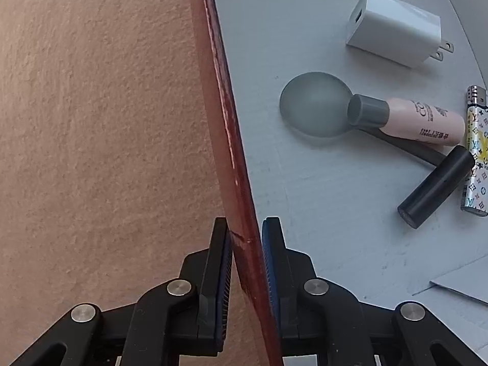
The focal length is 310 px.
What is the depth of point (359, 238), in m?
0.153
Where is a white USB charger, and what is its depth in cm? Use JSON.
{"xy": [387, 27], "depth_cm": 14.4}
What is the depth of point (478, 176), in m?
0.145
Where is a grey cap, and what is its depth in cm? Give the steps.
Position in the image: (364, 112)
Opposite edges: (365, 128), (371, 97)
Size in the image = √((371 - 365)² + (128 - 97)²) = 32 px
Actual size ≈ 1.5 cm
Distance = focal length · actual size / size in the image = 310 · 1.5 / 32 = 14.5 cm
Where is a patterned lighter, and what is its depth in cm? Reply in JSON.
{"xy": [481, 125], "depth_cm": 15.4}
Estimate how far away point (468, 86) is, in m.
0.172
